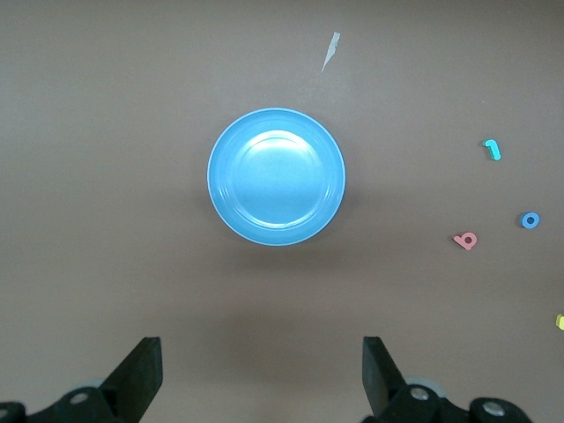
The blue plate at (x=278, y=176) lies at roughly 51 centimeters from the camera.
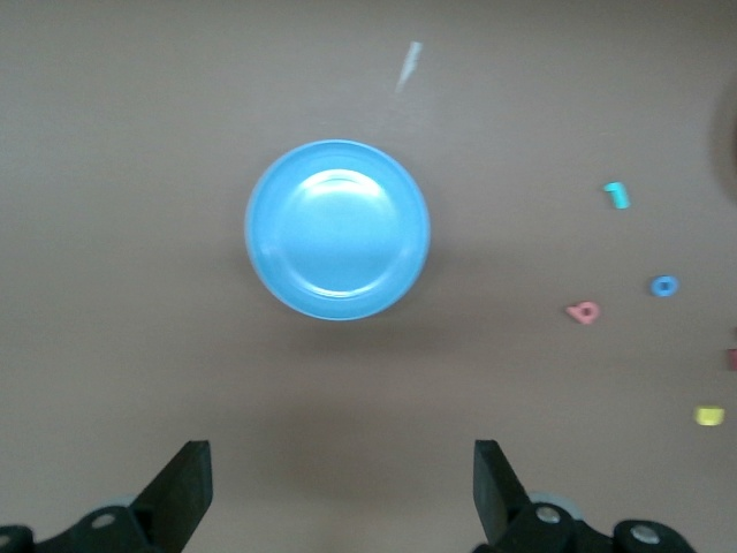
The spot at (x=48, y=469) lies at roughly 57 centimeters from the camera.
